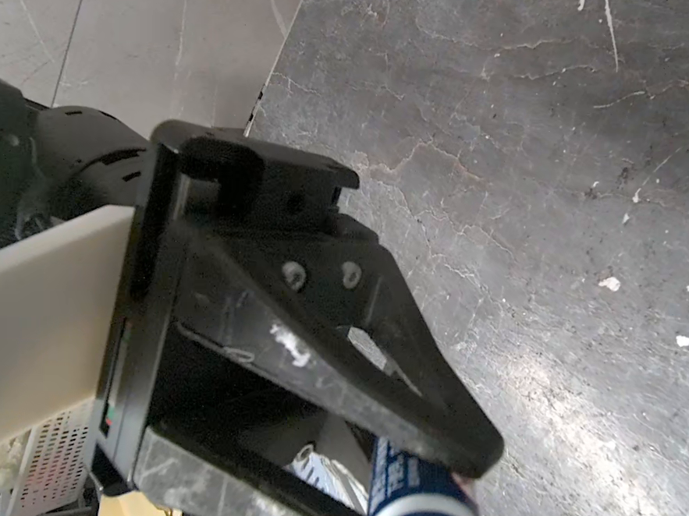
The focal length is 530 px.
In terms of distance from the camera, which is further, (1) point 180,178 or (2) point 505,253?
(2) point 505,253

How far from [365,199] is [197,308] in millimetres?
372

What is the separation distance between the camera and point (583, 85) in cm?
33.0

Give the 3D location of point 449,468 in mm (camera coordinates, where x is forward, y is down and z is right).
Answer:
(109, 43, 23)

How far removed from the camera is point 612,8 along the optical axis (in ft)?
1.053

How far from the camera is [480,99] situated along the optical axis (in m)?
0.400

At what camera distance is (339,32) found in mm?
559

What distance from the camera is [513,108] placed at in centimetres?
37.3

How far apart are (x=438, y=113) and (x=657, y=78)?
177 mm

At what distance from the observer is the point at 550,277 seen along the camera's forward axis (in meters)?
0.330

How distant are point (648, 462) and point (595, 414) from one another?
0.038 m

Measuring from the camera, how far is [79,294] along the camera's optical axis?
136 mm

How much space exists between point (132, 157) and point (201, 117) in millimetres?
581

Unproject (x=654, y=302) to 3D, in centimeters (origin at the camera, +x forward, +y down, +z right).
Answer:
(27.5, 2.4, 17.9)

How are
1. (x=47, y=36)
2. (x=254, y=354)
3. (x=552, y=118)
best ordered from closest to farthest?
(x=254, y=354) < (x=552, y=118) < (x=47, y=36)

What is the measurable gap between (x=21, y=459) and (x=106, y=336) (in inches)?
34.32

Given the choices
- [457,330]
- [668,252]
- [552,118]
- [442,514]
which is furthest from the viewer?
[457,330]

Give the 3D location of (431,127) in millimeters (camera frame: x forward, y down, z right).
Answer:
(436, -101, 76)

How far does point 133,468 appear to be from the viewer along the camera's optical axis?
0.469ft

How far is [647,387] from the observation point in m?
0.272

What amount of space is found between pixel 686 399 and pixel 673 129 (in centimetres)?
14.5

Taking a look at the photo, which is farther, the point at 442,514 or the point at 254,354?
the point at 254,354
